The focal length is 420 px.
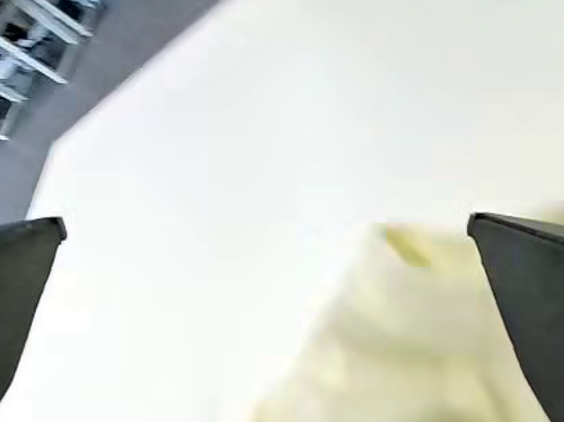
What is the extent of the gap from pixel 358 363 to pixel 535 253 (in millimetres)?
124

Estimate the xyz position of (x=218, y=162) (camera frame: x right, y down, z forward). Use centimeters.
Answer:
(-5.6, -4.2, 37.0)

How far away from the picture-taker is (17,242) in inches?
3.31

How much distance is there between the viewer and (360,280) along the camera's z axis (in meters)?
0.205

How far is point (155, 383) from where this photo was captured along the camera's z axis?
281 millimetres

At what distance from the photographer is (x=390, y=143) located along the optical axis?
0.778 ft

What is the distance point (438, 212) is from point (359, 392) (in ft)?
0.291

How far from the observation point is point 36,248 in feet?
0.298

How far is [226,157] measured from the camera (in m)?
0.366

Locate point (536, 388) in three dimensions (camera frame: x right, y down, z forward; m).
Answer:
(0.046, 0.032, 0.074)

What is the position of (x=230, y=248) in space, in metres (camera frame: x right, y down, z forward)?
(-0.036, 0.026, 0.296)

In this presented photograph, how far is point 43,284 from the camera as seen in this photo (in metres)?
0.093

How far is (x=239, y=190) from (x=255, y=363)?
0.459 feet

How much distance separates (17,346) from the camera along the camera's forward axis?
8.2 centimetres

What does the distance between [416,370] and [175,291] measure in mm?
205

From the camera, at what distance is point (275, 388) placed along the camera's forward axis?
20.9cm
